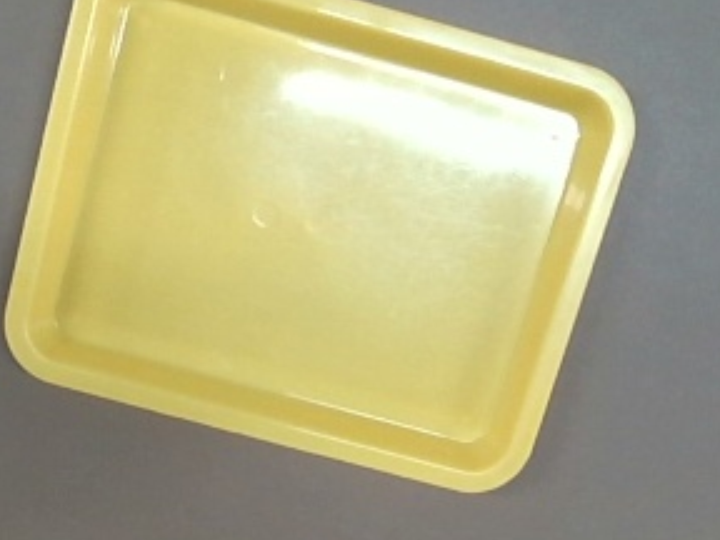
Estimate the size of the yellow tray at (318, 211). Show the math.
Real size ≈ 33.1 cm
Edges: (43, 147), (581, 292)
Apparent size = sqrt((581 - 43)^2 + (292 - 147)^2) = 557 px
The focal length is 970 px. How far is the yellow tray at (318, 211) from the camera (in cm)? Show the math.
Distance from the camera = focal length * real size / apparent size = 970 * 33.1 / 557 = 57.6 cm
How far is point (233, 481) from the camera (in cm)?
63.2
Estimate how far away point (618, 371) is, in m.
0.61
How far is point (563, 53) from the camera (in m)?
0.57
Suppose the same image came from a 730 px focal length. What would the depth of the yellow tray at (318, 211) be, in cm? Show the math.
Distance from the camera = focal length * real size / apparent size = 730 * 33.1 / 557 = 43.4 cm
